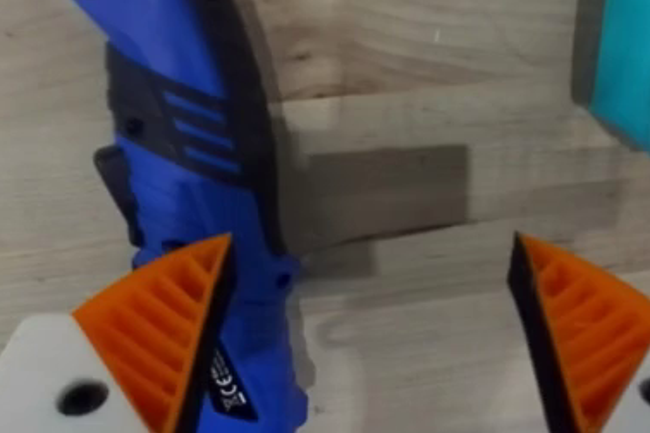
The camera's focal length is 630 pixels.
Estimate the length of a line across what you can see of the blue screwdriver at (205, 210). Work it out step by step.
Physical size ≈ 5.0 cm
Edges: (128, 223), (277, 199)
Size in the image = √((277 - 128)² + (223 - 199)²) = 151 px
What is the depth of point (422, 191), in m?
0.249
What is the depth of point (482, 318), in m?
0.284
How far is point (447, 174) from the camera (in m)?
0.248
